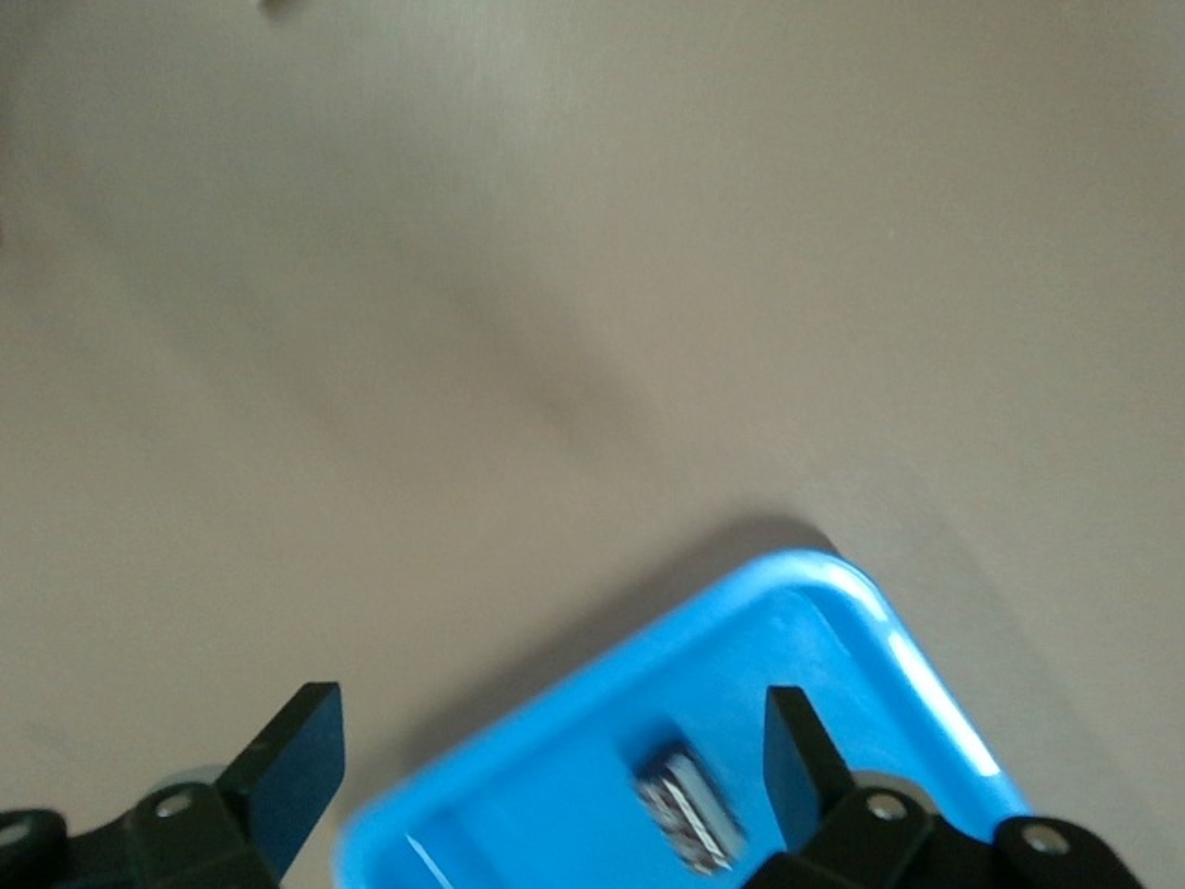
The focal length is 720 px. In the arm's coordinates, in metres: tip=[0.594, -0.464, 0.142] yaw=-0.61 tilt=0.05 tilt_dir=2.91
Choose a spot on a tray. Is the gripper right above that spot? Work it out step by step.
Tray: at (832, 628)
Where the gripper would land: (591, 559)
Offset right in the image: about 0.102 m
Offset up in the image: about -0.031 m
Image right, in the arm's axes = (cos(yaw), sin(yaw)) = (cos(-0.61), sin(-0.61)) = (0.820, -0.573)
Image up, in the arm's axes = (-sin(yaw), cos(yaw)) = (0.573, 0.820)
Move = offset right * image right + offset up * image up = 0.102 * (0.820, -0.573) + (-0.031) * (0.573, 0.820) = (0.066, -0.084) m
Target = tip + move = (0.594, -0.464) + (0.066, -0.084) = (0.660, -0.548) m
Distance to move = sqrt(0.066^2 + (-0.084)^2) = 0.107 m
Lined up (within 0.02 m)? 0.107 >= 0.02, so no
